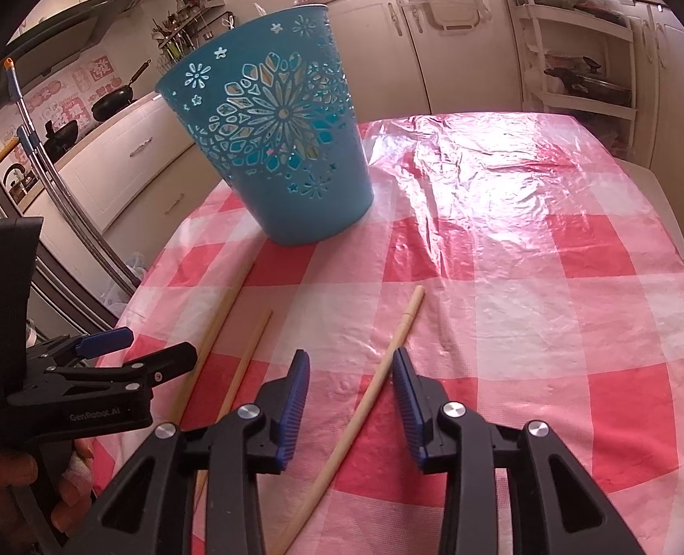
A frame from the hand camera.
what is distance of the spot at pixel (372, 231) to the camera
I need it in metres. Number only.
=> 0.199
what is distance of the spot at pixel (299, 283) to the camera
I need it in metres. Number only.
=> 0.188
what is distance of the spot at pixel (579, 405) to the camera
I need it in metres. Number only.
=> 0.078
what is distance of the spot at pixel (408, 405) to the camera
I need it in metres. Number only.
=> 0.085
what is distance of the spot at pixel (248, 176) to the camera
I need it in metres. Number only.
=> 0.165
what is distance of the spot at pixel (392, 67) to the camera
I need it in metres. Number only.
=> 0.819
